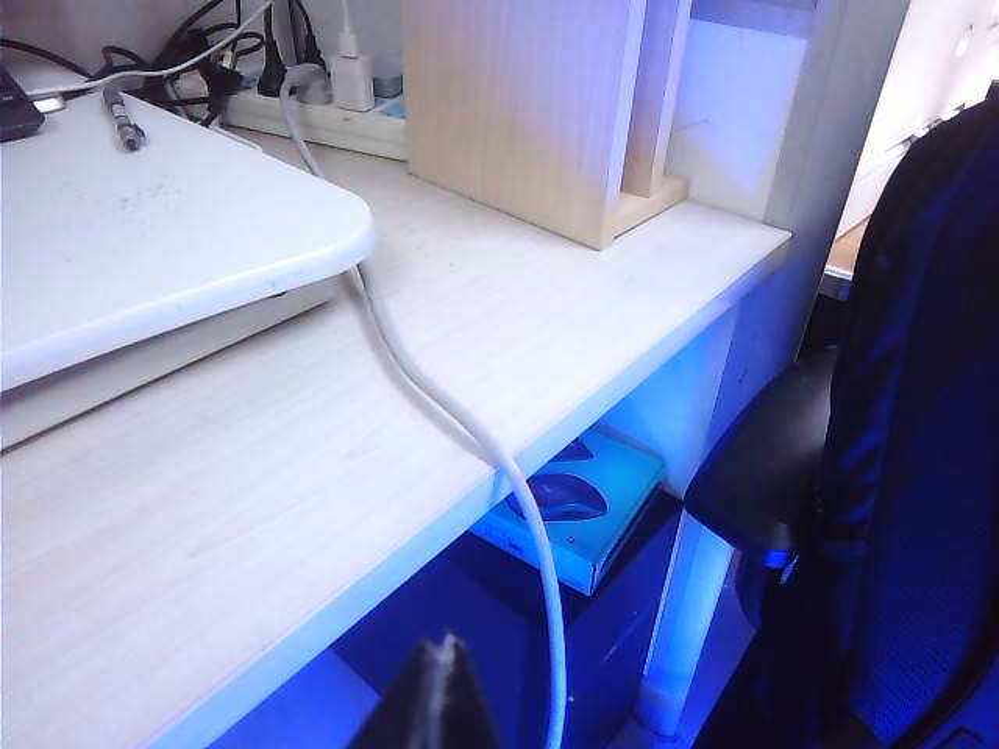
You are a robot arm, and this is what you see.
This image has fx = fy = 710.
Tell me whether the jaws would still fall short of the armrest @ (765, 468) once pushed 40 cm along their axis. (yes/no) No
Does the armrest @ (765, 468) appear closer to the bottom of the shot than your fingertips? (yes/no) No
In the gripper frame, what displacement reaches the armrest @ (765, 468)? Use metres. 0.166 m to the right / 0.189 m down / 0.301 m forward
